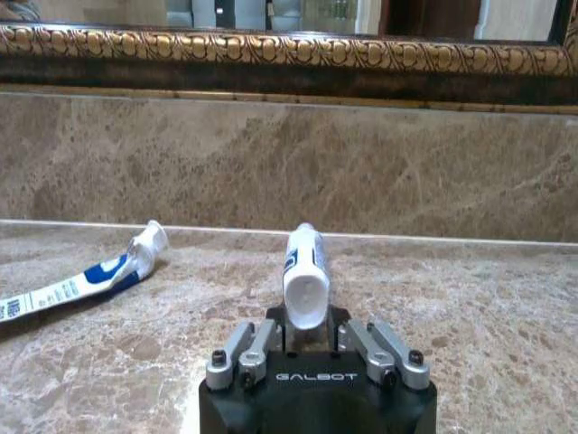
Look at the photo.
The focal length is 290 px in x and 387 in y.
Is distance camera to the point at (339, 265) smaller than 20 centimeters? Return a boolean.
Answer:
False
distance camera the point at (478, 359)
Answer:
21.0 centimeters
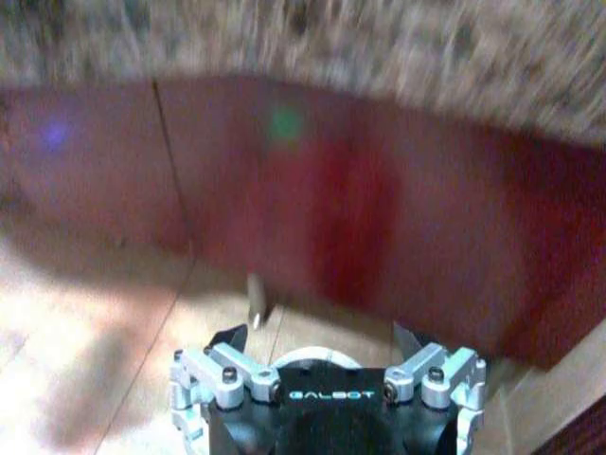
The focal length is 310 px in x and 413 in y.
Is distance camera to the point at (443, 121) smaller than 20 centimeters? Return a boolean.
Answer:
False
